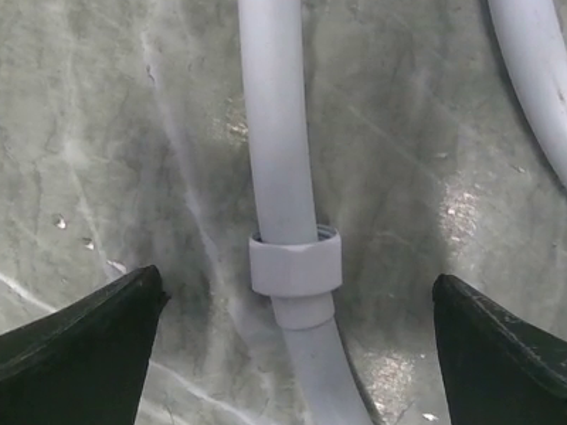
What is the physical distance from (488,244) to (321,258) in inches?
1.88

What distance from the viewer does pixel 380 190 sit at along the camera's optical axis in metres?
0.15

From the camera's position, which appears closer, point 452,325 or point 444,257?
point 452,325

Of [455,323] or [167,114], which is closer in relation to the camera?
[455,323]

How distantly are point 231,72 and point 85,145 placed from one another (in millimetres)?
43

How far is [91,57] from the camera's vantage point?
0.475 feet

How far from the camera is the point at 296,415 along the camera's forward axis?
0.16 m

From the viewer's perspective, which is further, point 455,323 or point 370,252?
point 370,252

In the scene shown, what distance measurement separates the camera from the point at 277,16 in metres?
0.13

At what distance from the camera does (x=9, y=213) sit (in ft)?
0.51

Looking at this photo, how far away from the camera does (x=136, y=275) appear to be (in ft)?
0.46

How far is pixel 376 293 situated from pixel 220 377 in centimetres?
5.1

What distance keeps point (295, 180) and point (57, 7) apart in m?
0.07

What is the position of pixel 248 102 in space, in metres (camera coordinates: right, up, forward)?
(-0.008, 0.027, 0.135)

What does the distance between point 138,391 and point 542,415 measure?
94mm

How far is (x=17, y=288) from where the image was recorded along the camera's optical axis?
0.522ft

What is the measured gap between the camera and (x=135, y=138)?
0.487 ft

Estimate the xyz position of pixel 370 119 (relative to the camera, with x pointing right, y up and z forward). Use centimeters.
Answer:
(2.3, 2.4, 14.4)

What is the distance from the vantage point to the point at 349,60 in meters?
0.14

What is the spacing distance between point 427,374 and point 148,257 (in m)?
0.09

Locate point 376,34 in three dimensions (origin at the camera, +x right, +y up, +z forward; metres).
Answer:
(0.024, 0.045, 0.139)
